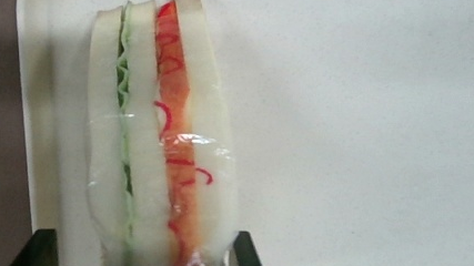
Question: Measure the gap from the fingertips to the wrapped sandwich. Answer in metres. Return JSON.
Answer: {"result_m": 0.038}

